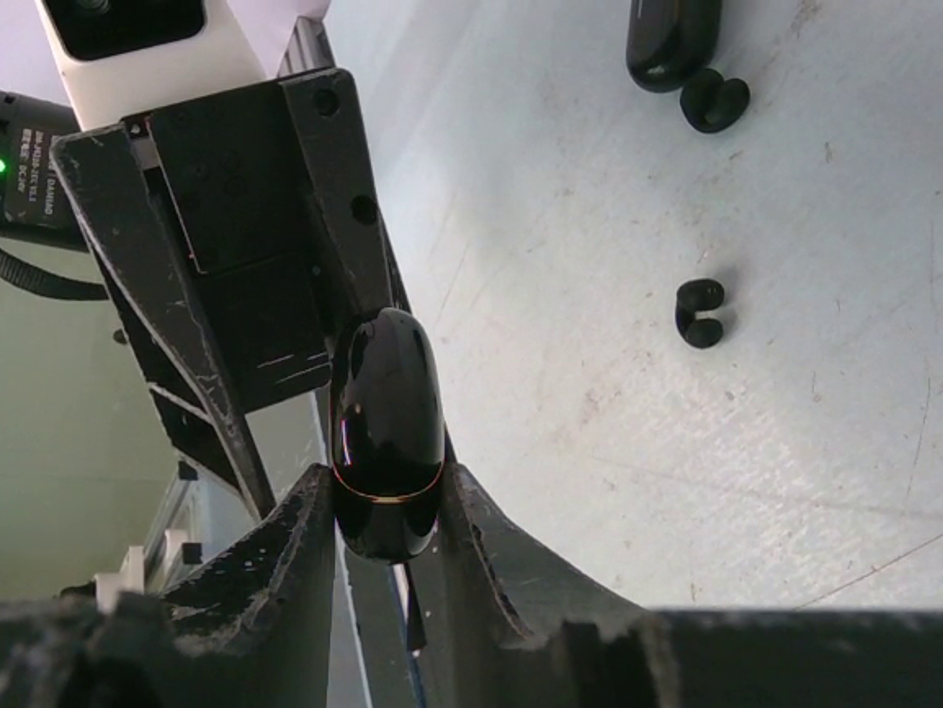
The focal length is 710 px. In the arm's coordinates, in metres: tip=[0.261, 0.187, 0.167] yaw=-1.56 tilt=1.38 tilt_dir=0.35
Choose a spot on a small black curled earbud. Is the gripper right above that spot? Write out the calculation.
Small black curled earbud: at (715, 98)
Spot straight below the gripper: (832, 519)
Error right in the picture ≈ -0.007 m
Error up in the picture ≈ 0.163 m
Picture right, in the arm's axes = (cos(yaw), sin(yaw)) = (cos(-1.56), sin(-1.56)) = (0.011, -1.000)
Picture up, in the arm's axes = (-sin(yaw), cos(yaw)) = (1.000, 0.011)
Move = error right × picture right + error up × picture up = -0.007 × (0.011, -1.000) + 0.163 × (1.000, 0.011) = (0.163, 0.009) m
New position = tip + move = (0.261, 0.187) + (0.163, 0.009) = (0.424, 0.196) m
Length of the move = √(0.163² + 0.009²) = 0.163 m
Lined up (within 0.02 m)? 0.163 ≥ 0.02, so no
